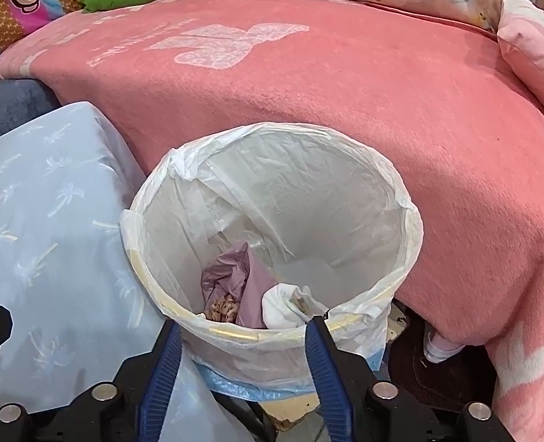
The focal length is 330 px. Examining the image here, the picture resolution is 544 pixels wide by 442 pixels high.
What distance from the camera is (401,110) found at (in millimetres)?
344

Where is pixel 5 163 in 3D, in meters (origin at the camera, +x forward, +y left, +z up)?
(0.367, 0.388, 0.095)

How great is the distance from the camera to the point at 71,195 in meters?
0.310

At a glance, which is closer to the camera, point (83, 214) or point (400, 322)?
point (83, 214)

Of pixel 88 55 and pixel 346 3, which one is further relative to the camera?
pixel 346 3

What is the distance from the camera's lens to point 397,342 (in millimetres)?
464

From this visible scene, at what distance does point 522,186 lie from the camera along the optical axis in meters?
0.271

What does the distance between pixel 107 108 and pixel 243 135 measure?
1.125 feet

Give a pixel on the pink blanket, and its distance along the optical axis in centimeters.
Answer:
(348, 103), 34.8 centimeters

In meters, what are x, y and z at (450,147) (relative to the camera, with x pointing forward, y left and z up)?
(0.302, -0.184, 0.079)

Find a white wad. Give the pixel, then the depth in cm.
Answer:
(284,307), 34.7 cm

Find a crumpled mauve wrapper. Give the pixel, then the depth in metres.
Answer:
(241, 280), 0.363 metres

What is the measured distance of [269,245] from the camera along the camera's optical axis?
0.465m

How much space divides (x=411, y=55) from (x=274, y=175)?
0.335 meters

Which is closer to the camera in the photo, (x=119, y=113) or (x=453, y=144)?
(x=453, y=144)

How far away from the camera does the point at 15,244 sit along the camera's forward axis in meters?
0.261

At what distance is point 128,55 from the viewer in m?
0.492

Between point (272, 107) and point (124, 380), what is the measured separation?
1.131 feet

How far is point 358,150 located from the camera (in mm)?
326

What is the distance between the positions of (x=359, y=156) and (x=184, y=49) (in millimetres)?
345

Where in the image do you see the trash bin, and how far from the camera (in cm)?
(407, 221), 25.8 cm
